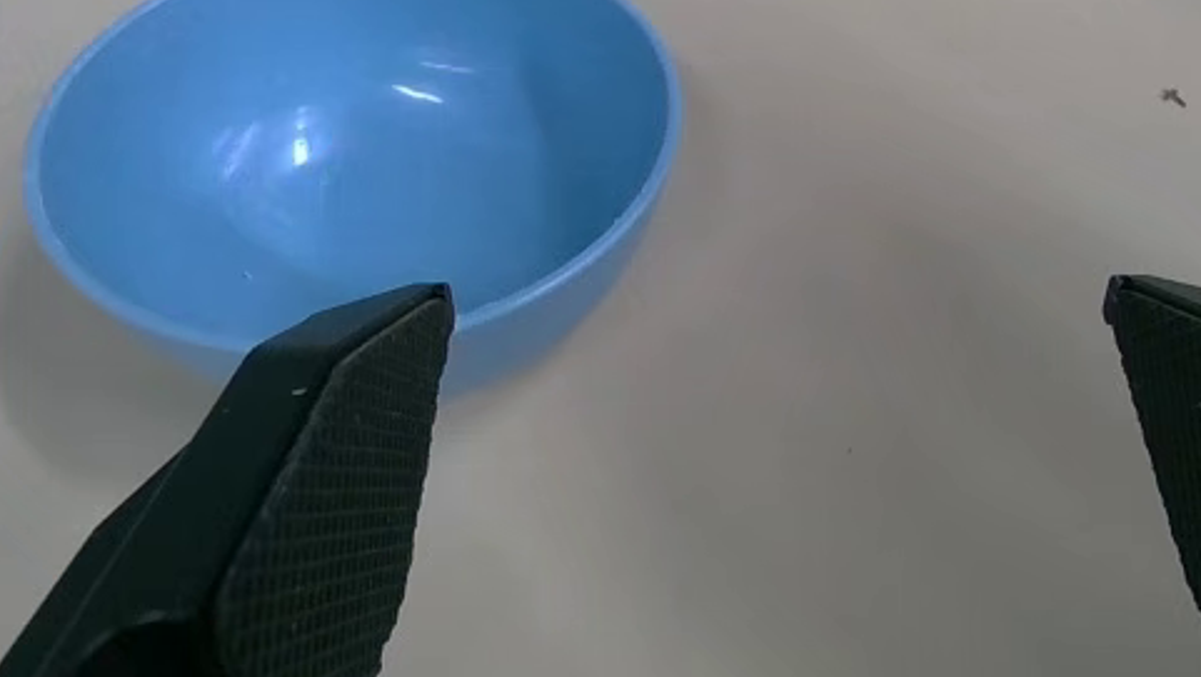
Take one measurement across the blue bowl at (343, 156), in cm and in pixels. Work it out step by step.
True size: about 13.6 cm
Opposite edges: (31, 133), (666, 181)
Size in pixels = sqrt((666 - 31)^2 + (181 - 133)^2) = 637 px
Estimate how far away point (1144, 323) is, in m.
0.09
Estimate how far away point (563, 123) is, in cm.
26.9
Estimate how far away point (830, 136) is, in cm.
29.6
